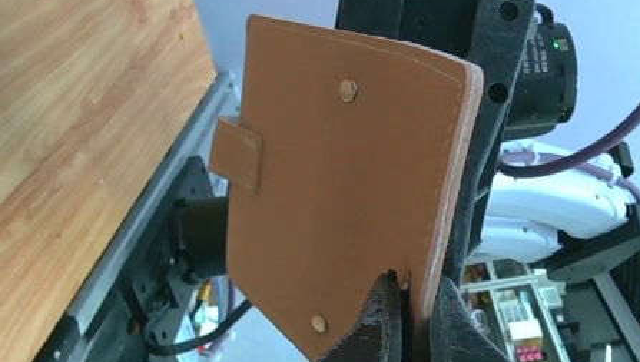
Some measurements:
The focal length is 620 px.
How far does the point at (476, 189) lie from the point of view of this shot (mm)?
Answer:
202 millimetres.
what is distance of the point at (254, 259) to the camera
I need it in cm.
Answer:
18.9 centimetres.
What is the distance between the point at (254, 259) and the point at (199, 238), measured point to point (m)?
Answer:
0.307 metres.
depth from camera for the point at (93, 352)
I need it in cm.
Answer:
37.4 centimetres.
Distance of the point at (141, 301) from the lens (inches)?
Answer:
16.6 inches.
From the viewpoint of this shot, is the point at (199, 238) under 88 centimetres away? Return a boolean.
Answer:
True
